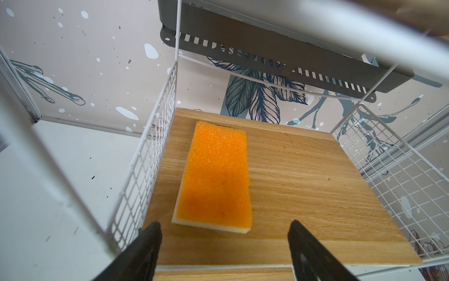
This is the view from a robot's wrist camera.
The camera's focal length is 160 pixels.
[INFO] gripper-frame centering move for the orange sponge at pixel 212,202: Left by 0.01 metres, down by 0.03 metres
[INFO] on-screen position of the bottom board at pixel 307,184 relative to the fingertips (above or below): Above
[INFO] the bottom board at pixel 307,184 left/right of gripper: Right
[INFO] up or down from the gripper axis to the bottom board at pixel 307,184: Down
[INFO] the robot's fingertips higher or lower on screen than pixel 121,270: Higher
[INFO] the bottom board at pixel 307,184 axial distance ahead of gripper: 0.10 metres
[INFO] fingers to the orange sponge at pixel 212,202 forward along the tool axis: 0.04 metres
